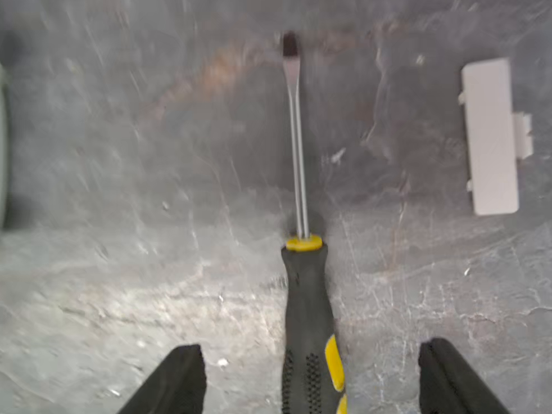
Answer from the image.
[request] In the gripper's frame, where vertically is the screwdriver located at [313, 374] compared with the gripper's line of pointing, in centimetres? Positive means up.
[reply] -4.1
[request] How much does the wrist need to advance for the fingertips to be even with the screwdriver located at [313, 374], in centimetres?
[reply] 2.9
